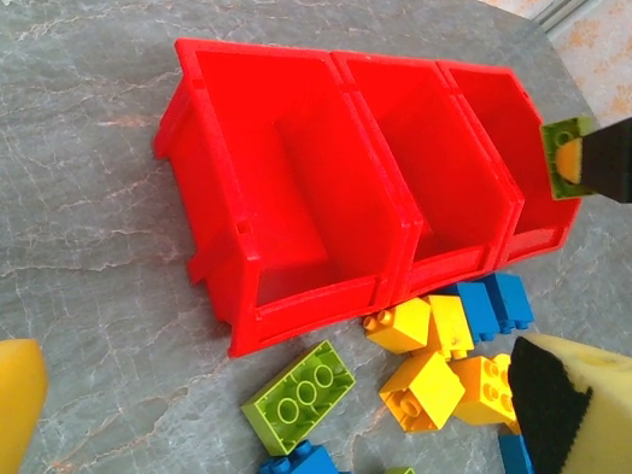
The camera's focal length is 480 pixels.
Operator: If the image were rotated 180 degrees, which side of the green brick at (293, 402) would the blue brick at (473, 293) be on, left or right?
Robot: left
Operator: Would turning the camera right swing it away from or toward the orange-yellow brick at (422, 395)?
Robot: toward
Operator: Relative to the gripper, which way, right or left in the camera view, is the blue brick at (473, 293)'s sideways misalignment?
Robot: right
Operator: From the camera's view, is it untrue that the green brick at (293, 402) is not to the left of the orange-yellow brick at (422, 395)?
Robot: yes
